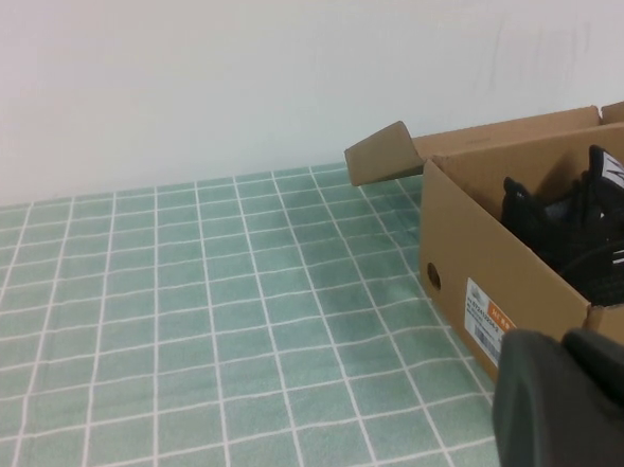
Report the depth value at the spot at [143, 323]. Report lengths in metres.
0.553 metres
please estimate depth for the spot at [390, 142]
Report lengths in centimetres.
56.7 centimetres
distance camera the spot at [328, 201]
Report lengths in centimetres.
71.9 centimetres
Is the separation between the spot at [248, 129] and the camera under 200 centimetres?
yes
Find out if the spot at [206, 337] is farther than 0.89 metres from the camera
no
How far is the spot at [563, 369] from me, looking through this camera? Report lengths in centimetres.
9.9 centimetres
